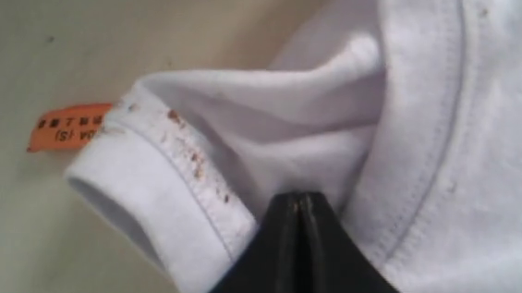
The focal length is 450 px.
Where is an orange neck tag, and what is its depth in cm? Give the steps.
Pixel: (70, 124)
Edge pixels: (68, 106), (71, 150)
Apparent size = sqrt((71 - 68)**2 + (150 - 106)**2) = 44 px
Real size ~ 1.4 cm
Depth = focal length * real size / apparent size = 450 * 1.4 / 44 = 14.3 cm
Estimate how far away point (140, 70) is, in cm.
14.3
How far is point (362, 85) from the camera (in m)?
0.132
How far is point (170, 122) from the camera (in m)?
0.129
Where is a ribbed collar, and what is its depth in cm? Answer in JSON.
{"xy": [157, 184], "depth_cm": 12.4}
